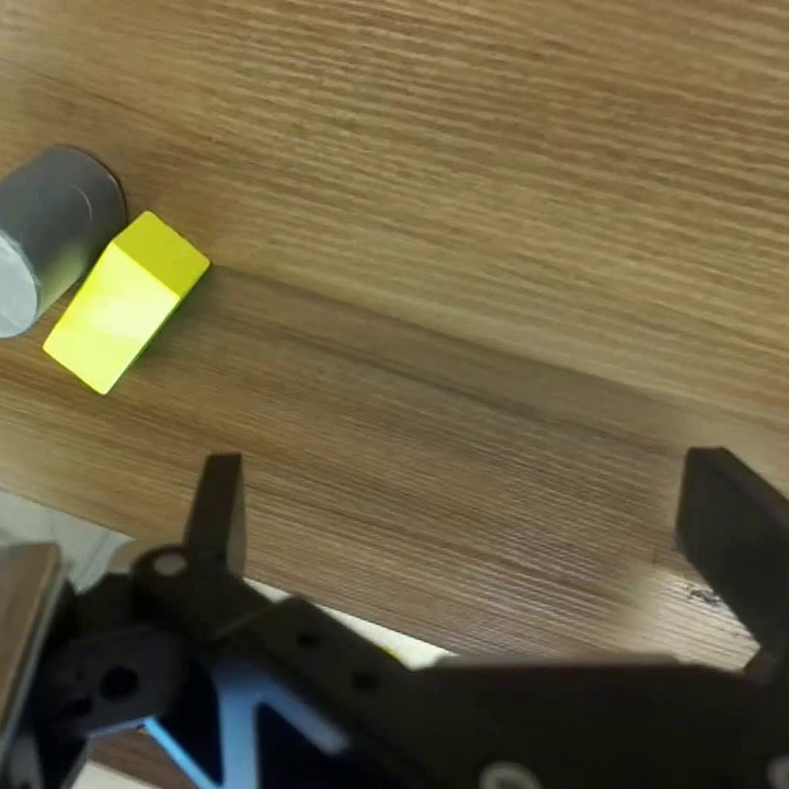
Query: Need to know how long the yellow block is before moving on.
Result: 6.4 cm
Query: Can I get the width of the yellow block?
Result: 3.0 cm
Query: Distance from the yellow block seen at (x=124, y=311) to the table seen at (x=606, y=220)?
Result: 15.8 cm
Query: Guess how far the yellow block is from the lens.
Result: 27.3 cm
